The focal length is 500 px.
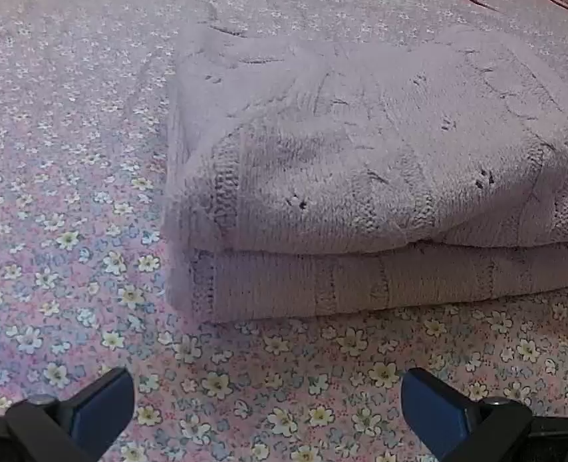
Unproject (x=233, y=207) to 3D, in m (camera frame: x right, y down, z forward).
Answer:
(-0.018, -0.008, 0.172)

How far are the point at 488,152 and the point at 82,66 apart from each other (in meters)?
0.34

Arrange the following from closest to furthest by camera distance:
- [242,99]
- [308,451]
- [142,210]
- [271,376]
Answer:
[308,451], [271,376], [242,99], [142,210]

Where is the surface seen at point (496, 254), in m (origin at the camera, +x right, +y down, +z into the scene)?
(0.094, 0.010, 0.205)

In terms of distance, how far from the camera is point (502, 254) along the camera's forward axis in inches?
8.08

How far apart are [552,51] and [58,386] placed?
56.9cm

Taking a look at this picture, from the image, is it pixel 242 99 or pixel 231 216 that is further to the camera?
pixel 242 99

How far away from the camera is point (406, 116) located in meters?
0.23

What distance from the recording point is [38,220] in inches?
9.17

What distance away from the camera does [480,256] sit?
0.670 feet

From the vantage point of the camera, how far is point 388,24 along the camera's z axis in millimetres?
485

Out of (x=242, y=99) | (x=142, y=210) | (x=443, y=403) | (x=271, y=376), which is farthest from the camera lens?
(x=142, y=210)

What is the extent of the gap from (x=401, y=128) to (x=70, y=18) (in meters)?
0.47

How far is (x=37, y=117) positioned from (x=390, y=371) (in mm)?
289

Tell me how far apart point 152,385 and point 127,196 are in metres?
0.11

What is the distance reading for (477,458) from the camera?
0.235 feet

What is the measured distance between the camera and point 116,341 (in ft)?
0.61

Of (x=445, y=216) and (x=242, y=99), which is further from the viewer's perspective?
(x=242, y=99)

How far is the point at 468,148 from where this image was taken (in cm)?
20.2

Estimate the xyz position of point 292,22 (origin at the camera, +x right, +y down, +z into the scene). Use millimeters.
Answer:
(10, -212, 474)

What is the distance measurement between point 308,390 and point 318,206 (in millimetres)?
69

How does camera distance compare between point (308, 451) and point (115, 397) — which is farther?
point (308, 451)

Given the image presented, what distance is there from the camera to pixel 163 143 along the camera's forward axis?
0.944ft
